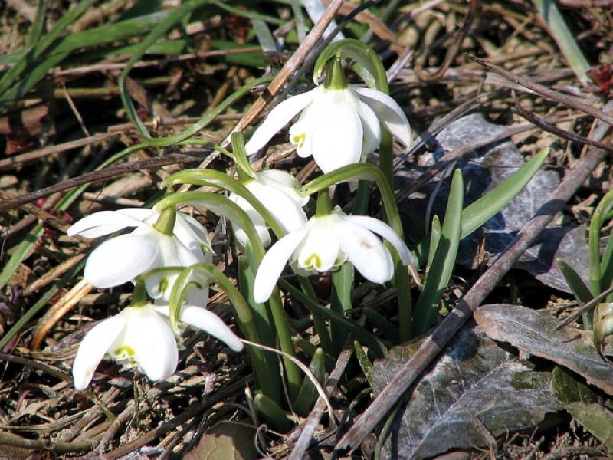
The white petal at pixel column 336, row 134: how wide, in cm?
1.5 cm
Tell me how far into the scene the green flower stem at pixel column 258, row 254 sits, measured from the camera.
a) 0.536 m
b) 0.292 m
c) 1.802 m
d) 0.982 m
b
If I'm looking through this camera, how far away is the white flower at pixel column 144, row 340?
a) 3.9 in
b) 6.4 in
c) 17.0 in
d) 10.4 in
d
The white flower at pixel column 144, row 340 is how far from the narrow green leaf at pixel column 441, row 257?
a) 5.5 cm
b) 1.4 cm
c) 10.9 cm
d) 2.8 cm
c
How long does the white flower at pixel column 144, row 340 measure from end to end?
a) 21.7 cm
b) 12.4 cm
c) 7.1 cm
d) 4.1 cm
d
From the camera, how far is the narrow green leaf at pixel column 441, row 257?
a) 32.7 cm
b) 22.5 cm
a
